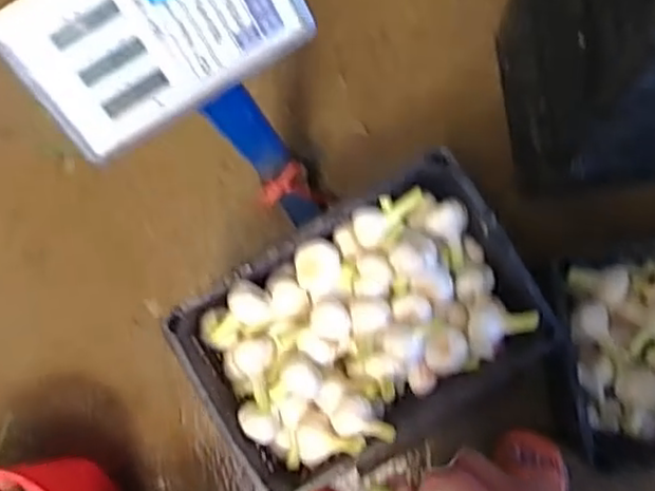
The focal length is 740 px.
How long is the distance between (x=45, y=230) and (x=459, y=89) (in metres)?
0.766

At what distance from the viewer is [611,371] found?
97.1 centimetres

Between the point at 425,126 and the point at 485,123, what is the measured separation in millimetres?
101

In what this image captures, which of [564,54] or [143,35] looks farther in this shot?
[564,54]

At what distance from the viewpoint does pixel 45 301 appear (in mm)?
1310

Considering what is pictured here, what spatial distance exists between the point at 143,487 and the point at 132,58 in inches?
33.10

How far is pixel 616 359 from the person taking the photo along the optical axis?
96.4 cm

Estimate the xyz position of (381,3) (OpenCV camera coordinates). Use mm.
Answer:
(91, -404, 1241)

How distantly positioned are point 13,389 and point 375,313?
2.395 feet

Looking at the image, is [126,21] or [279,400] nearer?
[126,21]

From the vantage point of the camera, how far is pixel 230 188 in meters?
1.272

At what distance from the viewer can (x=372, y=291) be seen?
97.2cm

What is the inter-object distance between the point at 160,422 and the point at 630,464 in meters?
0.747

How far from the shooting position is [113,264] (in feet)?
4.201

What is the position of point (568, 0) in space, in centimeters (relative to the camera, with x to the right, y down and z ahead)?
(25.9, -26.3, 79.6)

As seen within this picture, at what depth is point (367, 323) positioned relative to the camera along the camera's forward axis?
37.76 inches

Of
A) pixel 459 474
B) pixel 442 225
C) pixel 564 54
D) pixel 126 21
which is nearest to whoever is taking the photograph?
pixel 459 474

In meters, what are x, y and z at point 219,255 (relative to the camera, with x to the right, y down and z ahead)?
(-0.185, 0.016, 1.259)

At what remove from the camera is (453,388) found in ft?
3.324

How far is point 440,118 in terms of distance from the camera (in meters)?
1.273

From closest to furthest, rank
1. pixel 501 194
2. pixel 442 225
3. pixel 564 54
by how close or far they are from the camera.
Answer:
pixel 564 54 → pixel 442 225 → pixel 501 194

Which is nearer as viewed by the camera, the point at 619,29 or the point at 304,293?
the point at 619,29

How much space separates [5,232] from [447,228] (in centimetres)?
82.8
